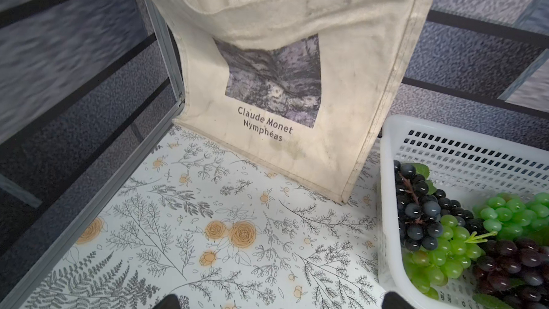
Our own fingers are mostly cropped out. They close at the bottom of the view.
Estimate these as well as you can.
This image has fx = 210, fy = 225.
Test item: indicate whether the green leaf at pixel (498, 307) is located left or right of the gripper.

Right

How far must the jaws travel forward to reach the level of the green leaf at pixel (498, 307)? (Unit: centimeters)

9.7 cm

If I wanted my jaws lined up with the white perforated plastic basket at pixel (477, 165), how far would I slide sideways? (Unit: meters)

0.322 m right

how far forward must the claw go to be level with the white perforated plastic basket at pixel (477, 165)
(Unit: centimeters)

25.0 cm

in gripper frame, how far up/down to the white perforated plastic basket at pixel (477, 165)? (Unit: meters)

0.038 m down

